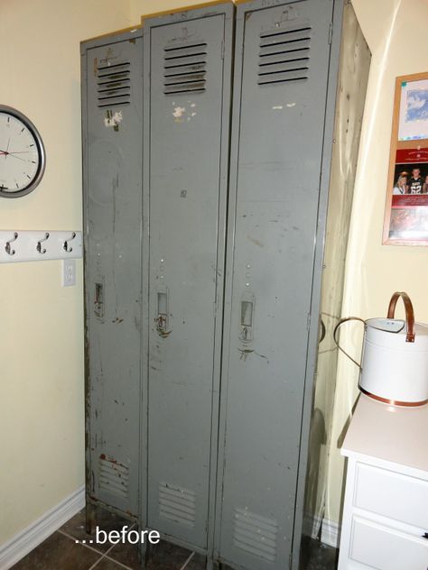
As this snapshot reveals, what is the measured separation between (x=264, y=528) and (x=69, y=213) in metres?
1.69

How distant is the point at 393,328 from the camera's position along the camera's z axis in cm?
151

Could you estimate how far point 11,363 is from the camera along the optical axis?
66.7 inches

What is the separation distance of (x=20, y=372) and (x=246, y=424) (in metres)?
1.07

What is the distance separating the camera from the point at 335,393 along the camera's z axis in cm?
188

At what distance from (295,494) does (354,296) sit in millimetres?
906

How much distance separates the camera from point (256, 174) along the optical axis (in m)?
1.39

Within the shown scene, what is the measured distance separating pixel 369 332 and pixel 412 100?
1.01 metres

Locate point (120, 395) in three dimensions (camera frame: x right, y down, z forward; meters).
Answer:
(-0.44, 0.52, 1.76)

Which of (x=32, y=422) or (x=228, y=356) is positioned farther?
(x=32, y=422)

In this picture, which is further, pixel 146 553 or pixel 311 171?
pixel 146 553

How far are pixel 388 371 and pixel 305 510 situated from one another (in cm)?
65

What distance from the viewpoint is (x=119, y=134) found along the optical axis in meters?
1.63

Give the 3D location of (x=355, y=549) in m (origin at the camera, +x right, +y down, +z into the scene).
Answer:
(0.45, 0.84, 1.19)

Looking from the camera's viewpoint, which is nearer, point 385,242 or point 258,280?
point 258,280

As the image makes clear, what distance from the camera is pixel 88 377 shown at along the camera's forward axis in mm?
1837

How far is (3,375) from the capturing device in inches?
65.5

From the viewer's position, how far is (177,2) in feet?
6.66

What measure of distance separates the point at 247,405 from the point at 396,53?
163 centimetres

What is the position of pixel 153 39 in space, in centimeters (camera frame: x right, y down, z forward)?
(-24, -99, 150)

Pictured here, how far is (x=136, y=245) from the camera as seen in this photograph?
5.38 ft
